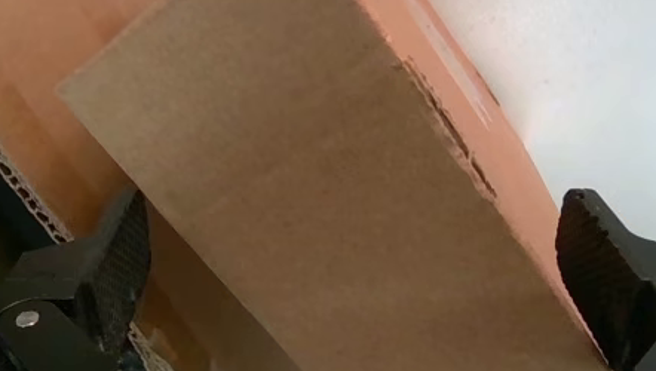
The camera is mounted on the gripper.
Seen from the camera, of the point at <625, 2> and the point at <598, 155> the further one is the point at <598, 155>.
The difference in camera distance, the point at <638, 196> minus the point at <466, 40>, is 5.8 centimeters.
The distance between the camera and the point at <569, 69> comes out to 36.0 centimeters.
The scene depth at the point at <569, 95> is 37.0 centimeters.
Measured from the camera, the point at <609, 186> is 40.4 centimeters away.
